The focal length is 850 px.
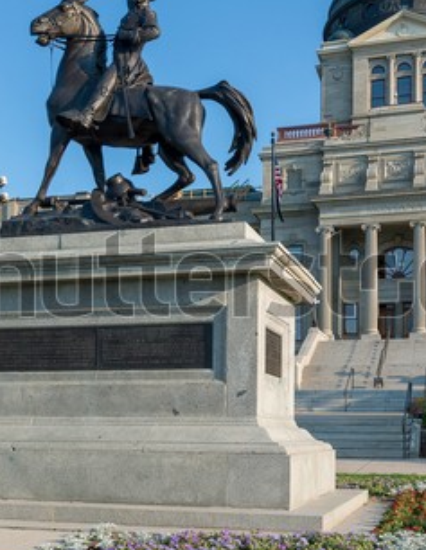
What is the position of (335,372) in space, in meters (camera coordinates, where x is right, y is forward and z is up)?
(6.44, 44.51, -5.16)

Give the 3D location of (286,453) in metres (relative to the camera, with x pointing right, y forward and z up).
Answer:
(0.72, 8.26, -1.75)

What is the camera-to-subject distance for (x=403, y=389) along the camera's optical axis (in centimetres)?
3791

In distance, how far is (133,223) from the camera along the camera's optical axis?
996 cm

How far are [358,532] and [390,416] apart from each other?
59.6 ft

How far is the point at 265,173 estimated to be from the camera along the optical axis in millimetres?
61173

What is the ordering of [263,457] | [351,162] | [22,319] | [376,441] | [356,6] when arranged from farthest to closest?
[356,6] > [351,162] > [376,441] > [22,319] > [263,457]

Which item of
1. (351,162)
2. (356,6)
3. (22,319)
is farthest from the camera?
(356,6)

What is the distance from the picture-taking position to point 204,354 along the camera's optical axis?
9042 millimetres

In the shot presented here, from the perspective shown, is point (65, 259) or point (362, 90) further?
point (362, 90)

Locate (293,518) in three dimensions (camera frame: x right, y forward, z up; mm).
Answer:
(761, 7933, -2291)

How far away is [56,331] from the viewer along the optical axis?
9616mm

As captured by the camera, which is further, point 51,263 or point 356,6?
point 356,6

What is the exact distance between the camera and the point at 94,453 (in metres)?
8.81

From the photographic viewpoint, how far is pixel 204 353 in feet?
29.7

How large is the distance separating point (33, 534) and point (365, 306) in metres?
50.6

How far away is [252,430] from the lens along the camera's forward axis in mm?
8533

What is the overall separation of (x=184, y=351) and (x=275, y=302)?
1416 millimetres

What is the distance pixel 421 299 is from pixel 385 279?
14.5ft

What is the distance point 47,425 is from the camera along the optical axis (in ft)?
30.4

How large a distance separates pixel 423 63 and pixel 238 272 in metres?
58.4

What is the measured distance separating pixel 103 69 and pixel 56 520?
219 inches

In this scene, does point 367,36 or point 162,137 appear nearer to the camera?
point 162,137
